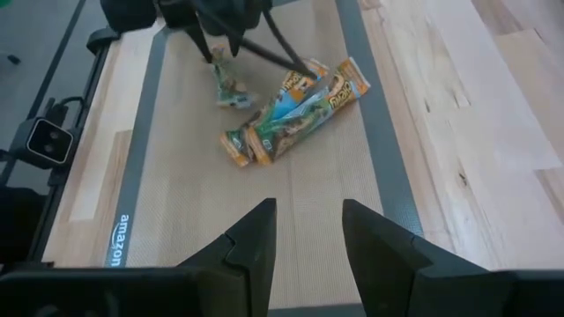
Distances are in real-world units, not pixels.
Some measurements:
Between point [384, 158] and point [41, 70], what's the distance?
About 270.6 centimeters

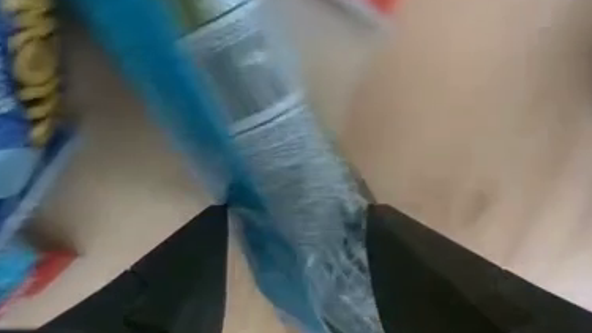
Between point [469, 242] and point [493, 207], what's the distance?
About 1.2 centimeters

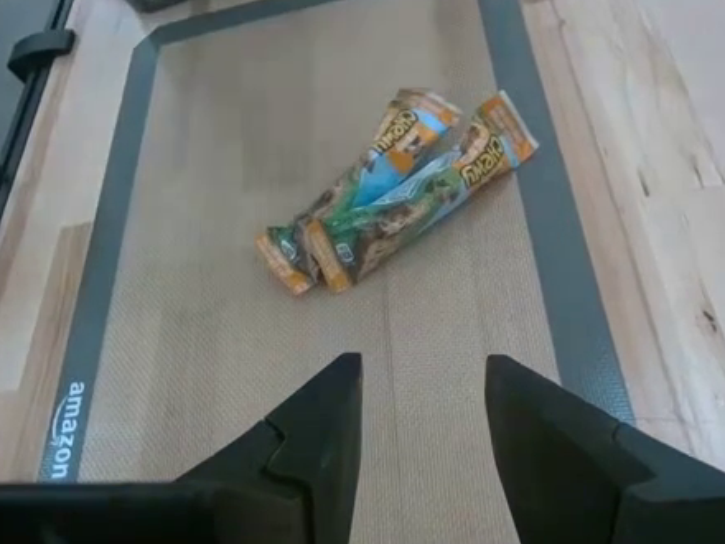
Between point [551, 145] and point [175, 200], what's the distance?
About 23.6 centimeters

